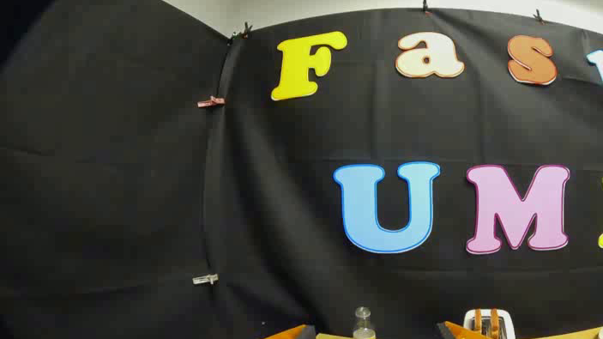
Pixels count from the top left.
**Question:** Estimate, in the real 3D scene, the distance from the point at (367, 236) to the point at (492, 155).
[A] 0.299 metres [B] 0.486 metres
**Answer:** B

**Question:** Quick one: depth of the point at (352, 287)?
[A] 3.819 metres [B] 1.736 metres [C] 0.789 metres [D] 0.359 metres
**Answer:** C

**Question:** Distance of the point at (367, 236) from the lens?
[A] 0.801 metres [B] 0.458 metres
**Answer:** A

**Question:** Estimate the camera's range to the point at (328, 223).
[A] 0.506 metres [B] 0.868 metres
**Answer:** B

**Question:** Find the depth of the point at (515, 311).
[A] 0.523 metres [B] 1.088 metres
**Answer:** A

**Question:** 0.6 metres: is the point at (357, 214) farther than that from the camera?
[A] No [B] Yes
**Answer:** B

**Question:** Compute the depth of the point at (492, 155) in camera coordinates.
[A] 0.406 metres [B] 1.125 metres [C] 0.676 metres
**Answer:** C

